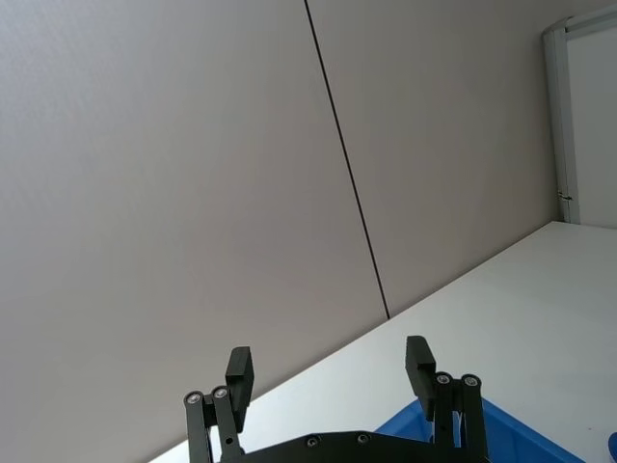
**Question:** Estimate the camera's range to pixel (83,210).
**Answer:** 39.9 cm

**Question:** Estimate the distance that separates pixel (296,233) and pixel (83,210).
**Answer:** 25.0 cm

**Question:** please estimate depth for pixel (296,233)
**Answer:** 51.3 cm

**Question:** please estimate depth for pixel (540,151)
**Answer:** 70.4 cm

**Question:** How far into the scene is pixel (105,47), counting from the camera?
**Answer:** 38.8 cm

**Question:** Answer this for the image: pixel (287,122) closer to the camera than pixel (8,132)?
**Answer:** no

**Question:** Does pixel (358,95) fall at a range of less than 90 cm from the camera?
**Answer:** yes

